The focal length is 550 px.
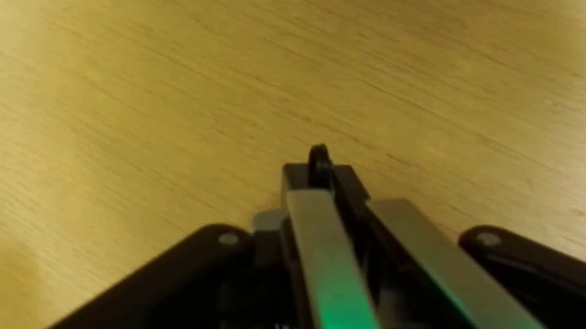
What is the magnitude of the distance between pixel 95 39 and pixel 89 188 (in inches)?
3.38

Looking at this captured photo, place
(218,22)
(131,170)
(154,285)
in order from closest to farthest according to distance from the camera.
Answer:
(154,285) < (218,22) < (131,170)

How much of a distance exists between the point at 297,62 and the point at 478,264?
17.4 centimetres

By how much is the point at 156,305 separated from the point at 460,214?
0.199 meters

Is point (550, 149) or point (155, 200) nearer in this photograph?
point (550, 149)

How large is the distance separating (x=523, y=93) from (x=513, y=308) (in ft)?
0.573

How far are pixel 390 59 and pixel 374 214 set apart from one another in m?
0.136

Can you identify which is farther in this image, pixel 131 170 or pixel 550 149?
pixel 131 170

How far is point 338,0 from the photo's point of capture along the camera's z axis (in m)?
0.260

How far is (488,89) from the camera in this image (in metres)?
0.254

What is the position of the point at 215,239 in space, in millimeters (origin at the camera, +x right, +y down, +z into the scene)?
(-17, 16, 117)

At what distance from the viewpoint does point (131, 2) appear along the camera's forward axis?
28.2 cm

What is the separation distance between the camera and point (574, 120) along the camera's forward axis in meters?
0.250

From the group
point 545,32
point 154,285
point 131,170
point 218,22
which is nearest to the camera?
point 154,285

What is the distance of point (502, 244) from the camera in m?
0.127

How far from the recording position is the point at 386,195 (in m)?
0.273

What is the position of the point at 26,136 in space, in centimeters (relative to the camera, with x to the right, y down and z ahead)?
(-15.9, -1.6, 31.3)

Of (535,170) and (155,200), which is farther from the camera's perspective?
(155,200)

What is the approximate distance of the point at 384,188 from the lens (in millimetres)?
273

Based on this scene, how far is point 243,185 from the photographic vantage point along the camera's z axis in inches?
11.35

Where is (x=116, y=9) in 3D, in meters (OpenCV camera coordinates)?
(-0.095, -0.084, 0.284)

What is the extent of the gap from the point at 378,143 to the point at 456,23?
64 mm

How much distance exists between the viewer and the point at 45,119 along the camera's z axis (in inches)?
12.10
